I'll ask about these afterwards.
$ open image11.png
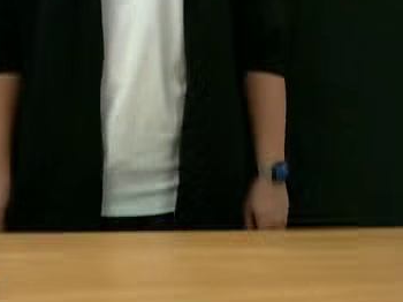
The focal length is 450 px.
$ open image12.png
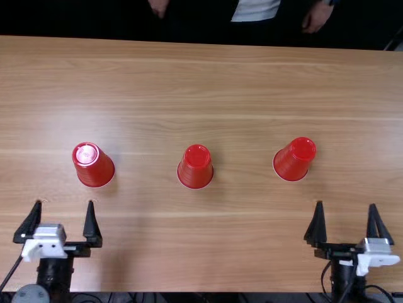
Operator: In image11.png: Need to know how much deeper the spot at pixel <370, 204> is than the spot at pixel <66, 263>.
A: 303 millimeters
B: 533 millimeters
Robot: A
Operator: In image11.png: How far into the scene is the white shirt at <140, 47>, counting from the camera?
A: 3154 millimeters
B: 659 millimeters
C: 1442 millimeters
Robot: B
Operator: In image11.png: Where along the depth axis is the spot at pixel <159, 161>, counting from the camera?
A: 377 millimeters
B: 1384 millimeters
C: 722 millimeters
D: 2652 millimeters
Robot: C
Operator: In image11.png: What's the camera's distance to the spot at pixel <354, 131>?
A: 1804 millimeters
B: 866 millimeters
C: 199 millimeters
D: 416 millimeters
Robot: B
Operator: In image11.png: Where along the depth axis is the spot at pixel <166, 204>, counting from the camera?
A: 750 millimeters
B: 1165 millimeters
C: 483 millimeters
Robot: A
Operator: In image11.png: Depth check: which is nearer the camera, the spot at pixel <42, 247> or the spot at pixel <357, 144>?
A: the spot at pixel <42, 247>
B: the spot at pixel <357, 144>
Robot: A
